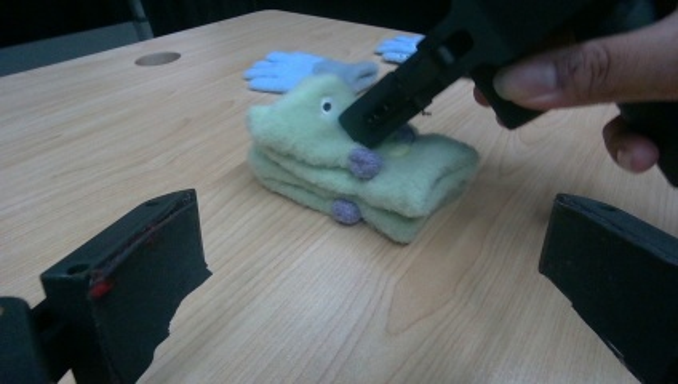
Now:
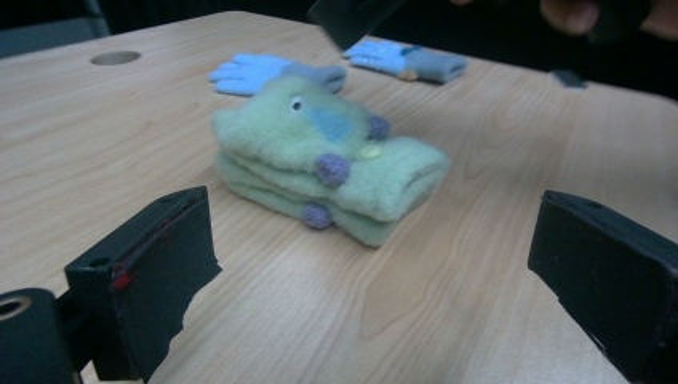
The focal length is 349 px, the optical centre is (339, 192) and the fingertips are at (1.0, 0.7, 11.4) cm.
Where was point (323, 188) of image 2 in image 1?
[352, 184]
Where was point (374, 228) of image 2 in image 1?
[403, 224]
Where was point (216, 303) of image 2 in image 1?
[246, 294]
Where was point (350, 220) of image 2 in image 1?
[379, 216]
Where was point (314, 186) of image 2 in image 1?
[343, 183]
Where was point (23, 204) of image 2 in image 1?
[75, 195]
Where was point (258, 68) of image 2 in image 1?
[291, 65]
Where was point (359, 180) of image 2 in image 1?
[387, 176]
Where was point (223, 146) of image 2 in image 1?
[257, 141]
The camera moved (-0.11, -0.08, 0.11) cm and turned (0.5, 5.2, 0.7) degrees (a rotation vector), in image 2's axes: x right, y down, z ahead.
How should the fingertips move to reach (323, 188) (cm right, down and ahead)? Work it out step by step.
Match in image 1: (352, 184)
Lens distortion: small
With the camera's turn undone = (352, 184) rotated by (-0.5, -5.2, -0.7) degrees = (320, 187)
Disparity in x = 320 - 323 = -3 px, too small to triangulate
Depth ≈ 17.0 cm
Right of the camera = (x - centre x) · depth / focal length = (323 - 339) · 17.0 / 349 = -0.8 cm
Down from the camera = (y - centre y) · depth / focal length = (188 - 192) · 17.0 / 349 = -0.2 cm
From the fingertips = (right, down, depth) - fingertips = (-0.8, -0.2, 17.0) - (1.0, 0.7, 11.4) = (-1.8, -0.9, 5.6) cm
Is that point where the fingertips would close? no
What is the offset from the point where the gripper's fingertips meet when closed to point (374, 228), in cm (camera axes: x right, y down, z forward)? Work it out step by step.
Match in image 1: (403, 224)
Lens distortion: small
With the camera's turn undone = (403, 224) rotated by (-0.5, -5.2, -0.7) degrees = (371, 226)
Disparity in x = 371 - 374 = -3 px, too small to triangulate
Depth ≈ 16.6 cm
Right of the camera = (x - centre x) · depth / focal length = (374 - 339) · 16.6 / 349 = 1.7 cm
Down from the camera = (y - centre y) · depth / focal length = (228 - 192) · 16.6 / 349 = 1.7 cm
From the fingertips = (right, down, depth) - fingertips = (1.7, 1.7, 16.6) - (1.0, 0.7, 11.4) = (0.7, 1.0, 5.2) cm
Is that point where the fingertips would close? no
